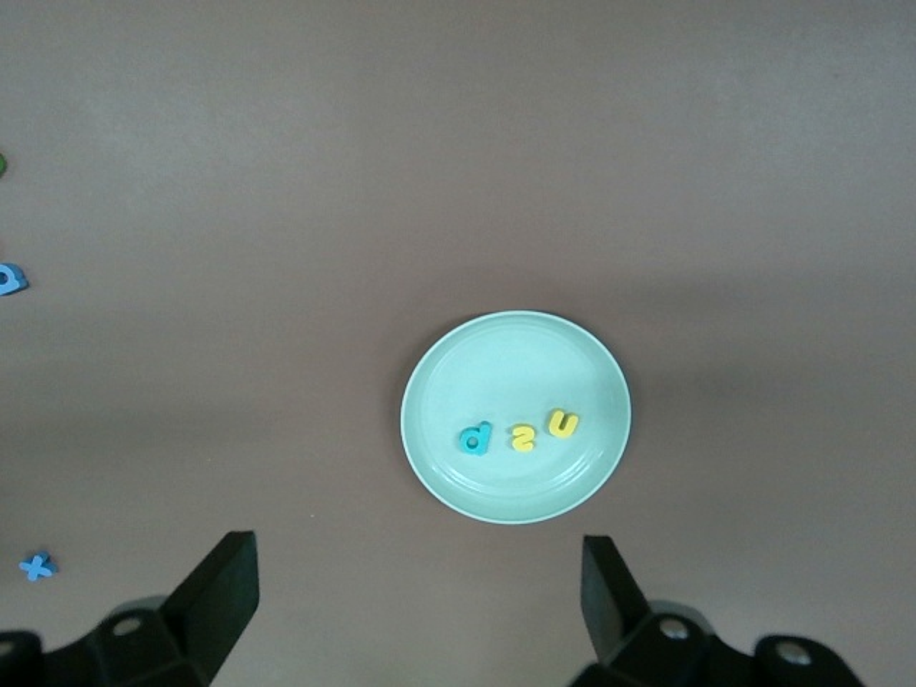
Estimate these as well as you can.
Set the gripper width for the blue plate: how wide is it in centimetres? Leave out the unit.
19.7
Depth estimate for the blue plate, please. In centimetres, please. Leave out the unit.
48.8
